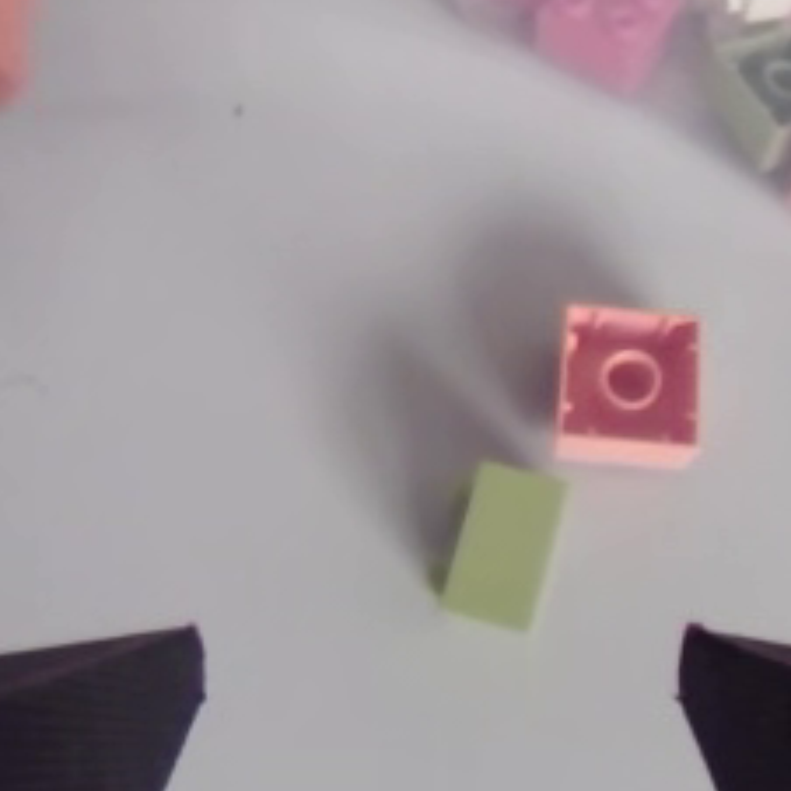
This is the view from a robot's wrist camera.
Before the grasp: does the salmon-red brick near x=624, y=379 fit within a 3 inches grip aperture? yes
how long the yellow-green brick near x=502, y=540 in real life 1.2 inches
Hey, how wide's the yellow-green brick near x=502, y=540? 0.7 inches
